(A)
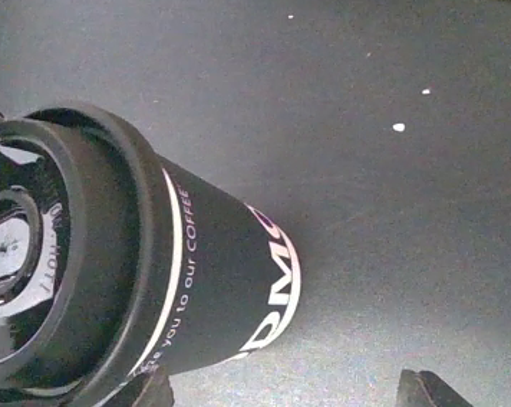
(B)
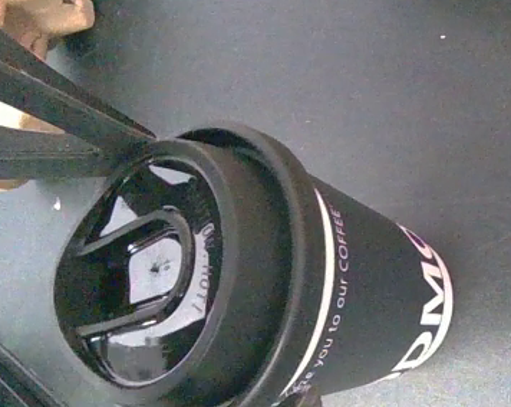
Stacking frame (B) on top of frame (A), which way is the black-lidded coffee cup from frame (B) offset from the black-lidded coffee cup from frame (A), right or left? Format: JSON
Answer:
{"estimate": "right"}
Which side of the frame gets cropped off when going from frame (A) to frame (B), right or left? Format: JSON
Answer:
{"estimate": "right"}
